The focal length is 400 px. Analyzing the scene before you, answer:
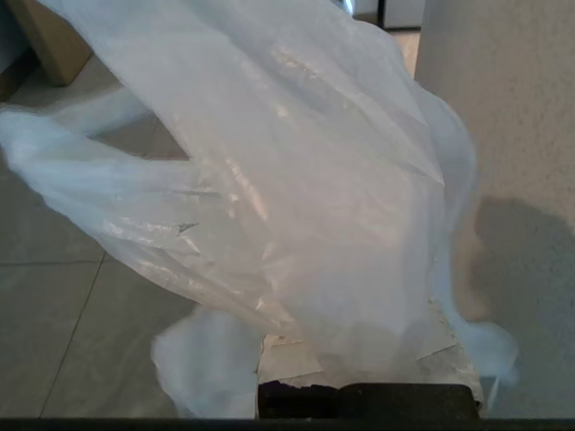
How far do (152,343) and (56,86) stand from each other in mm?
1223

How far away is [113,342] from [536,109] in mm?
828

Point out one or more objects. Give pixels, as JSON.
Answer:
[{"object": "trash bag", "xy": [284, 197]}]

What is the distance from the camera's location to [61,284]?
0.931 meters

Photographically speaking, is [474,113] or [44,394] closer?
[474,113]

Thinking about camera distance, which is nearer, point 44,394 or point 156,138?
point 44,394

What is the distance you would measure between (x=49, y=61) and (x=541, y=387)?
1729mm

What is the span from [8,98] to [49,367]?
1.166 meters

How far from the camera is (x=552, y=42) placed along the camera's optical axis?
25.5cm

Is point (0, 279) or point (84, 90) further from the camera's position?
point (84, 90)

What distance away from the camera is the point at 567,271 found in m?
0.250

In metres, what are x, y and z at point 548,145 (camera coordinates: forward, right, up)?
(0.266, 0.180, 0.048)

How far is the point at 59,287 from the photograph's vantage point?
0.926 m

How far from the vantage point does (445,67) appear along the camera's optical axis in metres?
0.471

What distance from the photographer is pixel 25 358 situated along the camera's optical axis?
815mm

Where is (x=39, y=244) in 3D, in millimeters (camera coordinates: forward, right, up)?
(1022, -612, -71)

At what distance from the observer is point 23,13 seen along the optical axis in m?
1.364

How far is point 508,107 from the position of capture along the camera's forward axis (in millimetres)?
322
